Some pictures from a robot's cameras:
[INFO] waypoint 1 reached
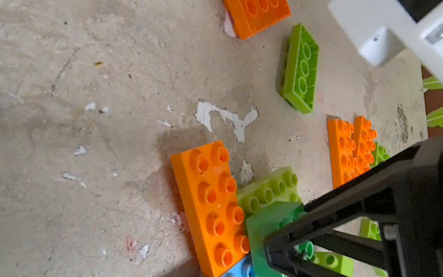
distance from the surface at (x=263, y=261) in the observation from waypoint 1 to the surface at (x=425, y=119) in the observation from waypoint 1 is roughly 583 millimetres
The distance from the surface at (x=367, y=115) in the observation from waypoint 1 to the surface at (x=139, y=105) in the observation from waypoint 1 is 320 millimetres.
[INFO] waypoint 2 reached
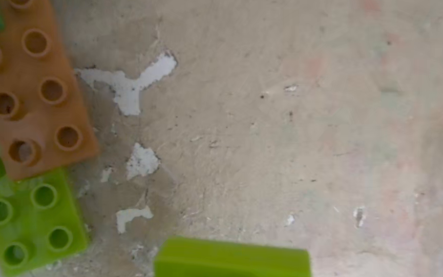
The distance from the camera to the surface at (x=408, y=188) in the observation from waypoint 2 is 181 millimetres.
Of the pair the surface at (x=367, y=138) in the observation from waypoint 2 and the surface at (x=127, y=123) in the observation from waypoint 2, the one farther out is the surface at (x=367, y=138) in the observation from waypoint 2.
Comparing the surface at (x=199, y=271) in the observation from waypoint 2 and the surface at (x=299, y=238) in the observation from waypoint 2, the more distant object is the surface at (x=299, y=238) in the observation from waypoint 2.
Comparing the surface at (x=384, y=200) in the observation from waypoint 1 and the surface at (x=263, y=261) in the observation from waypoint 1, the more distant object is the surface at (x=263, y=261) in the observation from waypoint 1.
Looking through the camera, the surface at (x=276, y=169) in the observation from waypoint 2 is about 166 millimetres away.
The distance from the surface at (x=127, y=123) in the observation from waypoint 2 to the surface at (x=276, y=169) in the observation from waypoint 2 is 71 millimetres.
